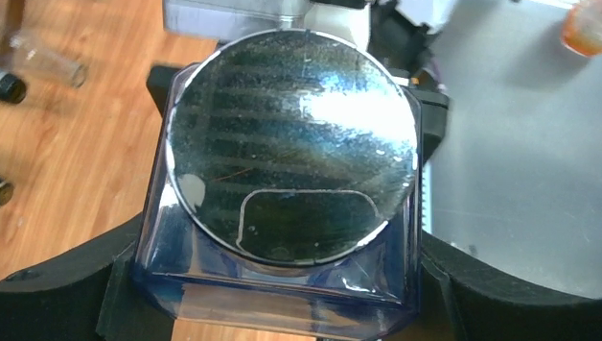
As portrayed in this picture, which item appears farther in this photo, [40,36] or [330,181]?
[40,36]

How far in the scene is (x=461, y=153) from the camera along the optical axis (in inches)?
23.99

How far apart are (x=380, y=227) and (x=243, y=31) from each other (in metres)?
0.071

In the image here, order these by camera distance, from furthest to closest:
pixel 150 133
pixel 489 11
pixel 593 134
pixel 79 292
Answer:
1. pixel 489 11
2. pixel 593 134
3. pixel 150 133
4. pixel 79 292

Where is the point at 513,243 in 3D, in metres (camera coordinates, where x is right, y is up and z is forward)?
(0.284, -0.097, 0.571)

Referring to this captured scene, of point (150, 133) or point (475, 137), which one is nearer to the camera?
point (150, 133)

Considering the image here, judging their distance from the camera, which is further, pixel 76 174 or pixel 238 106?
pixel 76 174

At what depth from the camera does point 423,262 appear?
8.9 centimetres

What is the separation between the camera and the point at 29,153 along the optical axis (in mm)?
480

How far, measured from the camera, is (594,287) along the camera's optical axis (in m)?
0.572

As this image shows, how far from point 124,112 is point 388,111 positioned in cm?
51.0

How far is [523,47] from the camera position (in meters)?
0.720

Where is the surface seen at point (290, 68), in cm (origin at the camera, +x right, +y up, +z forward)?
(-0.2, 2.1, 8.5)

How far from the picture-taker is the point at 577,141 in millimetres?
664

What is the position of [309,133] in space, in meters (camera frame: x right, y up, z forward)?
(0.001, 0.007, 0.081)

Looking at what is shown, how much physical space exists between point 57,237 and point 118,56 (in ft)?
0.833

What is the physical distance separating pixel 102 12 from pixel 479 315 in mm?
647

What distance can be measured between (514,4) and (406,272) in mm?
834

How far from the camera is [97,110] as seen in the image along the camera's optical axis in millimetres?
517

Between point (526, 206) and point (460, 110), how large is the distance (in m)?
0.164

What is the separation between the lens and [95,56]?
54.4 cm

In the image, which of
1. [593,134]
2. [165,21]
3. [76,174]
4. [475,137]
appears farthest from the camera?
[593,134]

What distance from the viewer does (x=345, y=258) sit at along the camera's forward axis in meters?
0.074
